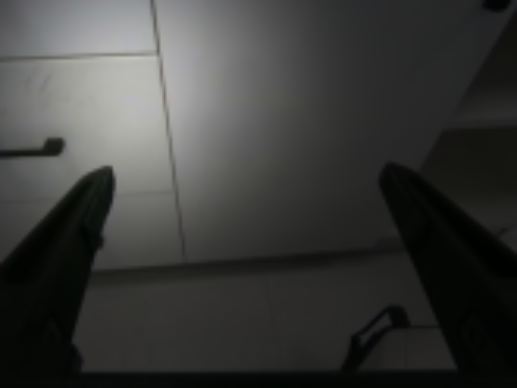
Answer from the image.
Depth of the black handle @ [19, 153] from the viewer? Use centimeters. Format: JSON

{"value_cm": 40.6}

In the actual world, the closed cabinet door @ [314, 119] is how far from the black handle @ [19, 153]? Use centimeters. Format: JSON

{"value_cm": 37.5}

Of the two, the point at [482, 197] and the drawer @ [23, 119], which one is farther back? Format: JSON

{"value": "point at [482, 197]"}

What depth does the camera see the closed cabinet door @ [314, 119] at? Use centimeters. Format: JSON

{"value_cm": 47.0}

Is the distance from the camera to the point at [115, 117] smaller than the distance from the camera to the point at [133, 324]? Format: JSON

{"value": true}

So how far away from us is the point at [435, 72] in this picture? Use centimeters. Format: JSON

{"value_cm": 45.2}

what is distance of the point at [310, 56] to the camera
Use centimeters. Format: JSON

{"value_cm": 40.5}

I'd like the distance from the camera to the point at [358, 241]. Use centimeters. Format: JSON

{"value_cm": 70.6}

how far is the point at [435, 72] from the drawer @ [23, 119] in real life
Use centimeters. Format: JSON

{"value_cm": 50.4}

